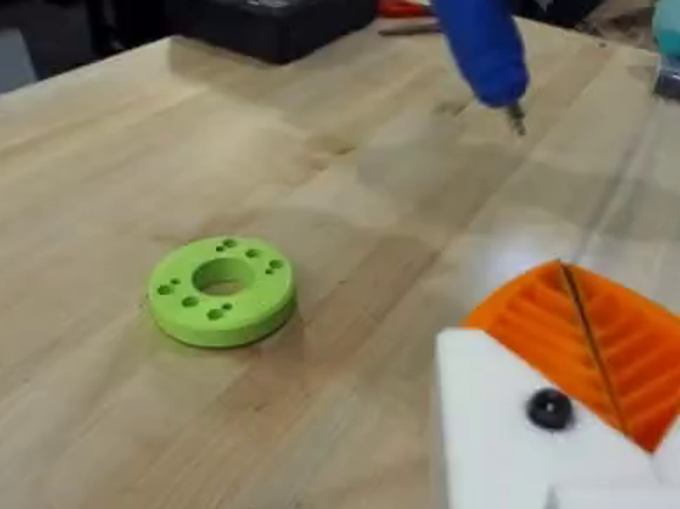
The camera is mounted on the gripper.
**Give me the range from the camera to the spot at pixel [4, 371]. Give it in mm.**
370 mm

**I want to know how far the spot at pixel [427, 2] is from the camera. Give it in mm.**
931 mm

**Give me the depth of the spot at pixel [2, 222]. Give it in mm.**
479 mm

